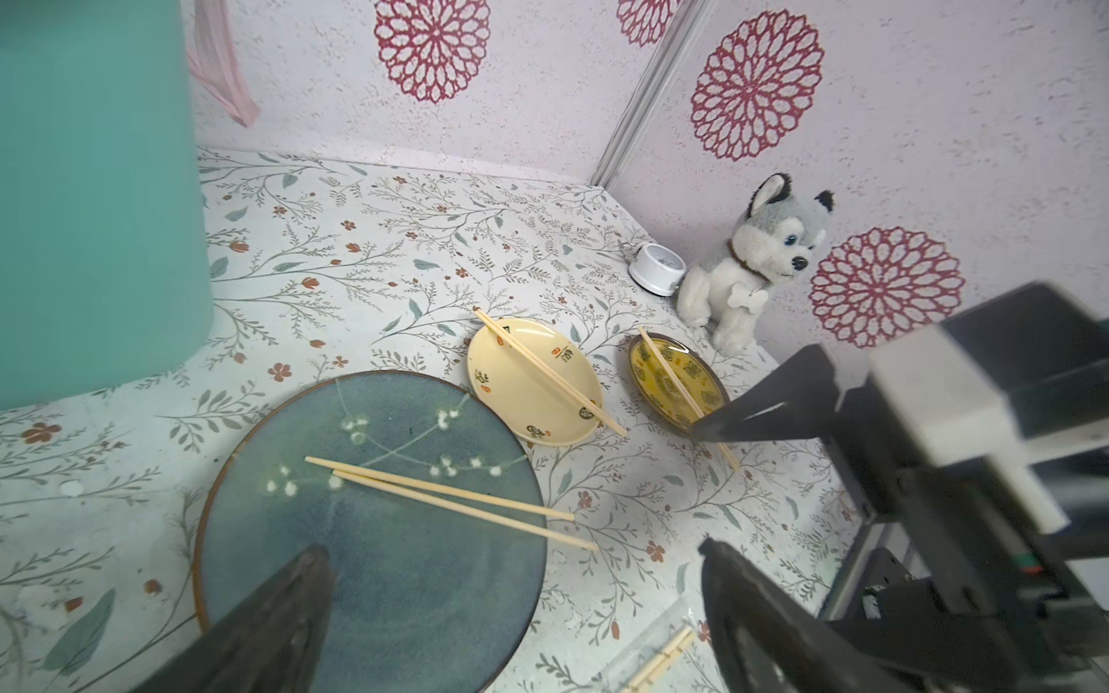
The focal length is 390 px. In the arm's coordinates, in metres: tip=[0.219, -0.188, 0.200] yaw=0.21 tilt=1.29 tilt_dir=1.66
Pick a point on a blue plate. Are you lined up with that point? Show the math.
Blue plate: pixel (441, 576)
Going straight down, the gripper lands at: (402, 678)
Offset right in the image ≈ 0.012 m
Offset up in the image ≈ 0.048 m
Image right, in the arm's axes = (cos(yaw), sin(yaw)) = (cos(0.21), sin(0.21)) = (0.978, 0.208)
Image up, in the arm's axes = (-sin(yaw), cos(yaw)) = (-0.208, 0.978)
Move = offset right × image right + offset up × image up = 0.012 × (0.978, 0.208) + 0.048 × (-0.208, 0.978) = (0.002, 0.049) m
New position = tip + move = (0.219, -0.188) + (0.002, 0.049) = (0.221, -0.139) m
Length of the move = √(0.002² + 0.049²) = 0.049 m
Lined up (within 0.02 m)? 0.049 ≥ 0.02, so no
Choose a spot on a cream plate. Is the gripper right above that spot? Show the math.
Cream plate: pixel (544, 417)
Going straight down, the gripper lands at: (402, 678)
Offset right in the image ≈ 0.092 m
Offset up in the image ≈ 0.189 m
Image right, in the arm's axes = (cos(yaw), sin(yaw)) = (cos(0.21), sin(0.21)) = (0.978, 0.208)
Image up, in the arm's axes = (-sin(yaw), cos(yaw)) = (-0.208, 0.978)
Move = offset right × image right + offset up × image up = 0.092 × (0.978, 0.208) + 0.189 × (-0.208, 0.978) = (0.051, 0.204) m
New position = tip + move = (0.219, -0.188) + (0.051, 0.204) = (0.270, 0.016) m
Length of the move = √(0.051² + 0.204²) = 0.210 m
Lined up (within 0.02 m)? 0.210 ≥ 0.02, so no
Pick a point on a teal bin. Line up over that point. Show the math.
Teal bin: pixel (105, 297)
Going straight down, the gripper lands at: (402, 678)
Offset right in the image ≈ -0.205 m
Offset up in the image ≈ 0.137 m
Image right, in the arm's axes = (cos(yaw), sin(yaw)) = (cos(0.21), sin(0.21)) = (0.978, 0.208)
Image up, in the arm's axes = (-sin(yaw), cos(yaw)) = (-0.208, 0.978)
Move = offset right × image right + offset up × image up = -0.205 × (0.978, 0.208) + 0.137 × (-0.208, 0.978) = (-0.229, 0.091) m
New position = tip + move = (0.219, -0.188) + (-0.229, 0.091) = (-0.010, -0.097) m
Length of the move = √((-0.229)² + 0.091²) = 0.246 m
Lined up before moving (within 0.02 m)? 0.246 ≥ 0.02, so no
